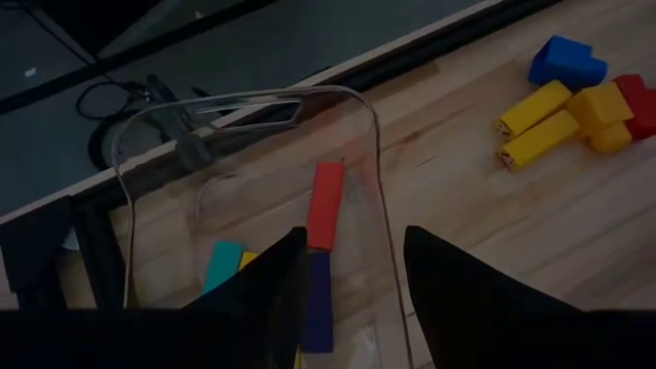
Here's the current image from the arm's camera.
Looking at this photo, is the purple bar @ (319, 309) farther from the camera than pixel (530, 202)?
no
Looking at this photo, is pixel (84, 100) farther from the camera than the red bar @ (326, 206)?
yes
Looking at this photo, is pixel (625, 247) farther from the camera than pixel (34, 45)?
no
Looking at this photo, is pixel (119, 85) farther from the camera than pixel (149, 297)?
yes
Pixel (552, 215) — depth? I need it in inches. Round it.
12 in
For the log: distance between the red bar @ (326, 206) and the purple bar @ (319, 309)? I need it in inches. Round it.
3 in
